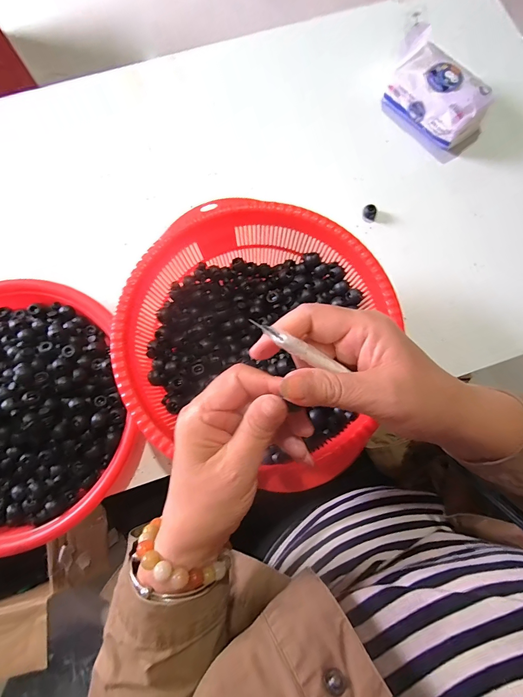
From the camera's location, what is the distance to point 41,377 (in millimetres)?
319

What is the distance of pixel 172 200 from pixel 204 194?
0.125 ft

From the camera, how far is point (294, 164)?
0.41 meters

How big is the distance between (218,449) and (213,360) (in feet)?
0.42

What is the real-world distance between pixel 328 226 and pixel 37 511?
1.208 ft

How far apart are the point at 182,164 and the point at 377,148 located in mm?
239

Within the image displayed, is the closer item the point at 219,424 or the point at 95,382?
the point at 219,424

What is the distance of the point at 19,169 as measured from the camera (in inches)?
16.40

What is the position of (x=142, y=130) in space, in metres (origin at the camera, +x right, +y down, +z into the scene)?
(-0.151, -0.276, 0.429)

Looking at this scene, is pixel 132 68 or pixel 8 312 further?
pixel 132 68

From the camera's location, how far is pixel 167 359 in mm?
319

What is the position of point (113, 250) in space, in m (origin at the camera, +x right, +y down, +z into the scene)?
(-0.171, -0.113, 0.394)

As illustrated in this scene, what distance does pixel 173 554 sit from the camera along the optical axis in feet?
0.65

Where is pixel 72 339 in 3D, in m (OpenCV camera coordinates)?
(-0.189, -0.009, 0.340)

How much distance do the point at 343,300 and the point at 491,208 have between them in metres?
0.24

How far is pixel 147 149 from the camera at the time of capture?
0.41 m

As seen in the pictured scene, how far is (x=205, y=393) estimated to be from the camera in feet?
0.67

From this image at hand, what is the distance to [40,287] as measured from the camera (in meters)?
0.35

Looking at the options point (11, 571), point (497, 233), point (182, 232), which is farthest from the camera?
point (11, 571)

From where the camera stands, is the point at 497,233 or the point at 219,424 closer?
the point at 219,424

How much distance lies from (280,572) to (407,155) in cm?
47.6

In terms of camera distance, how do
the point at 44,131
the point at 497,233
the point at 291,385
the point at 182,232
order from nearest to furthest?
1. the point at 291,385
2. the point at 182,232
3. the point at 497,233
4. the point at 44,131

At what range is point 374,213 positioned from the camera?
392mm
